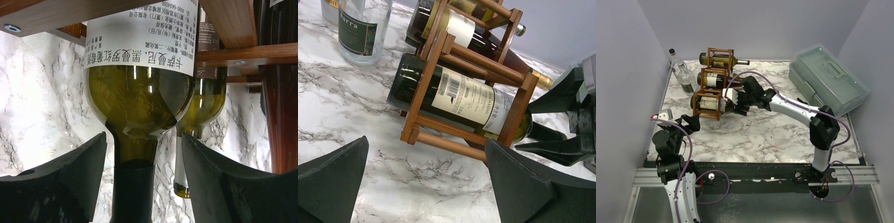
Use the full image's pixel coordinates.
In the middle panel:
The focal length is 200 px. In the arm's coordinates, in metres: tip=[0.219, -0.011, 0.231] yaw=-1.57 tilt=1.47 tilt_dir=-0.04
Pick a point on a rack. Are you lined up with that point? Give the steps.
Rack: at (421, 96)
Spot straight below the gripper: (379, 200)
Gap right in the picture ≈ 0.004 m
Gap up in the picture ≈ 0.068 m
Picture right, in the arm's axes = (cos(yaw), sin(yaw)) = (cos(-1.57), sin(-1.57)) = (0.001, -1.000)
Picture up, in the arm's axes = (-sin(yaw), cos(yaw)) = (1.000, 0.001)
Move = gap right · picture right + gap up · picture up = 0.004 · (0.001, -1.000) + 0.068 · (1.000, 0.001) = (0.068, -0.004) m
Target = tip + move = (0.219, -0.011) + (0.068, -0.004) = (0.287, -0.015) m
Length of the move = √(0.068² + (-0.004)²) = 0.068 m
Lined up (within 0.02 m)? 0.068 ≥ 0.02, so no
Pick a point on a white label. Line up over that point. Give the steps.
White label: at (466, 99)
Spot straight below the gripper: (379, 200)
Gap right in the picture ≈ 0.066 m
Gap up in the picture ≈ 0.092 m
Picture right, in the arm's axes = (cos(yaw), sin(yaw)) = (cos(-1.57), sin(-1.57)) = (0.001, -1.000)
Picture up, in the arm's axes = (-sin(yaw), cos(yaw)) = (1.000, 0.001)
Move = gap right · picture right + gap up · picture up = 0.066 · (0.001, -1.000) + 0.092 · (1.000, 0.001) = (0.092, -0.066) m
Target = tip + move = (0.219, -0.011) + (0.092, -0.066) = (0.311, -0.077) m
Length of the move = √(0.092² + (-0.066)²) = 0.113 m
Lined up before moving (within 0.02 m)? 0.113 ≥ 0.02, so no
